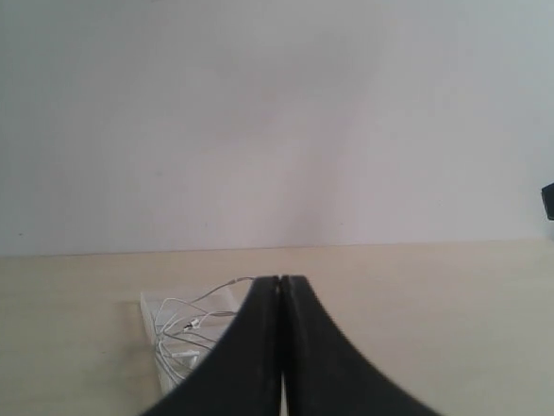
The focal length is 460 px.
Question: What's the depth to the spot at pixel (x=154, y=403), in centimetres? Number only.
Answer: 42.4

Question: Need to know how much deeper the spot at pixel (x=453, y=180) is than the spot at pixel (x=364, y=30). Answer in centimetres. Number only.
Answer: 19.0

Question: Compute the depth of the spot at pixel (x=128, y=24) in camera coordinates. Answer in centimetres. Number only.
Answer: 57.5

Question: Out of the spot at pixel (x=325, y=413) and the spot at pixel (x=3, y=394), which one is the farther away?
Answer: spot at pixel (x=3, y=394)

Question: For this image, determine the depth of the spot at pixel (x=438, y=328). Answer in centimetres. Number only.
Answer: 62.1

